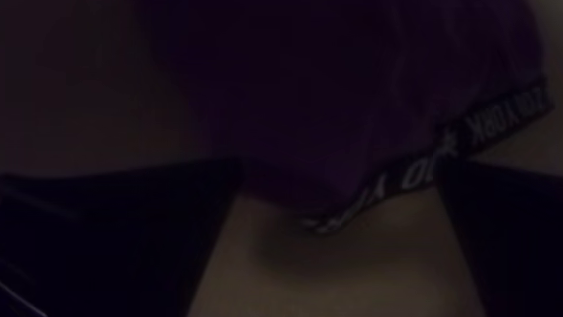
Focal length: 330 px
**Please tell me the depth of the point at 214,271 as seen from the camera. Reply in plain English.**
Roughly 15.2 centimeters.

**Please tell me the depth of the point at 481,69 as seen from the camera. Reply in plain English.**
Roughly 21.5 centimeters.

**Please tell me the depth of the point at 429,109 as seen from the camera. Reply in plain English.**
Roughly 17.9 centimeters.

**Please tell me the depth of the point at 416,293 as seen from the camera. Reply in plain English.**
Roughly 19.6 centimeters.

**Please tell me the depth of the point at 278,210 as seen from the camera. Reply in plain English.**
Roughly 16.7 centimeters.

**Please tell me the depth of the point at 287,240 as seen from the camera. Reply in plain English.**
Roughly 16.7 centimeters.

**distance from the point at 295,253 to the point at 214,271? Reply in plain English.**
Looks like 4.3 centimeters.

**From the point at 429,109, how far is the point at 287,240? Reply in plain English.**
That's roughly 11.1 centimeters.

